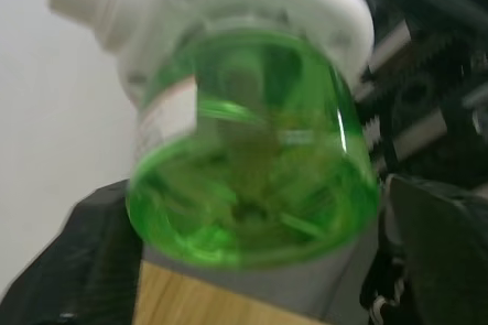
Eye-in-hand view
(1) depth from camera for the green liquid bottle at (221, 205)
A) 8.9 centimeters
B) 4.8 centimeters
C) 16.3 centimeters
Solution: A
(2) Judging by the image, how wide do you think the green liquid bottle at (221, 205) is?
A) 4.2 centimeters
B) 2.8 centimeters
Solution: A
